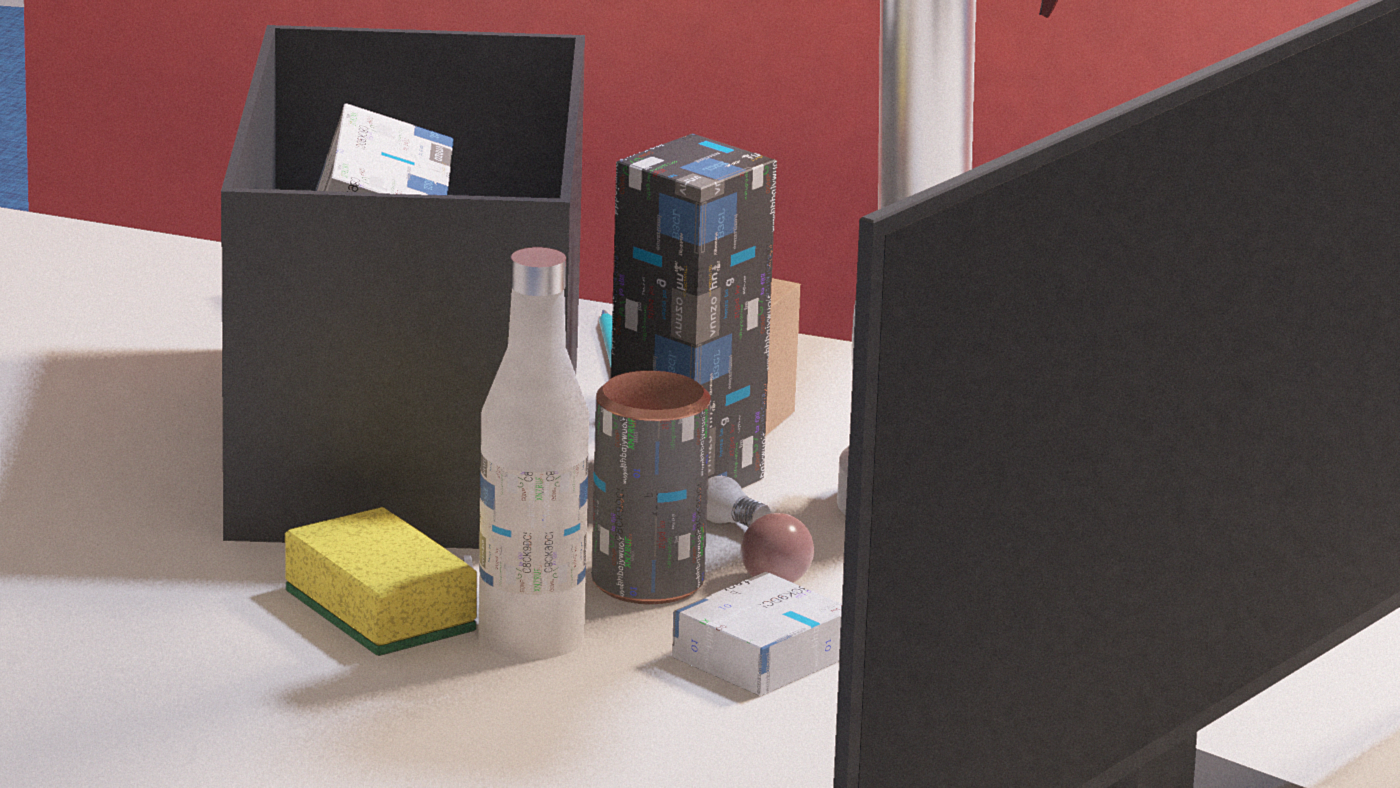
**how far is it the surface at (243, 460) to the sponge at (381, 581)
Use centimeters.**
16

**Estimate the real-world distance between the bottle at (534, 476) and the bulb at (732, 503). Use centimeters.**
23

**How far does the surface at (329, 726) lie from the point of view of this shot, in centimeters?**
270

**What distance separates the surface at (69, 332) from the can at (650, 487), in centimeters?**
55

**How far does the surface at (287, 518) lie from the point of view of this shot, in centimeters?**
292

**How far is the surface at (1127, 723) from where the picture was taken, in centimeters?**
250

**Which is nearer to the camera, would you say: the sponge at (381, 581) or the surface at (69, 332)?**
sponge at (381, 581)

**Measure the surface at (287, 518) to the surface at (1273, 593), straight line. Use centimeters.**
64

